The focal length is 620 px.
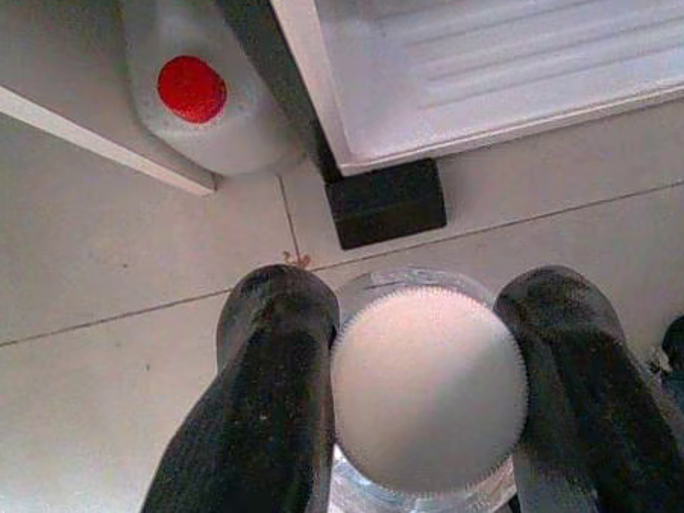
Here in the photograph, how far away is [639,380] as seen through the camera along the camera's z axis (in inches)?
2.62

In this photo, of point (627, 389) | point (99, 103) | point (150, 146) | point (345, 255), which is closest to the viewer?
point (627, 389)

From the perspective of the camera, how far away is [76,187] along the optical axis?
66.7 cm

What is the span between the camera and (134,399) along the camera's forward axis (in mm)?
662

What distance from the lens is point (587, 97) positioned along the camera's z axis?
51.8cm

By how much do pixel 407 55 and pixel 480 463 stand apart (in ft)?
1.603

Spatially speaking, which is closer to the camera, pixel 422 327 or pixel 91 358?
pixel 422 327

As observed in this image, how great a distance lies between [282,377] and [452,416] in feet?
0.089

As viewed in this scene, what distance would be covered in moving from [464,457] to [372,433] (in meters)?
0.013

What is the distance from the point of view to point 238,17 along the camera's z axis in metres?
0.208

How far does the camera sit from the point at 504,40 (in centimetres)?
51.9

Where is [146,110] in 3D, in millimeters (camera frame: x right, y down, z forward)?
(-134, -100, 425)

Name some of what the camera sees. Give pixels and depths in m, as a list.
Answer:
- white lid [426,390]: 0.082 m
- tiled floor [65,305]: 0.669 m

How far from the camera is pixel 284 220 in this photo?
0.646 m

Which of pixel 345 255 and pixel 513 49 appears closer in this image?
pixel 513 49

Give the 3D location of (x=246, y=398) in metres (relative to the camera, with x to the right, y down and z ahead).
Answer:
(-0.010, 0.015, 0.064)

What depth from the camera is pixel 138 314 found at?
0.661 metres

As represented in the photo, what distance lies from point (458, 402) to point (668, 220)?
0.618 m
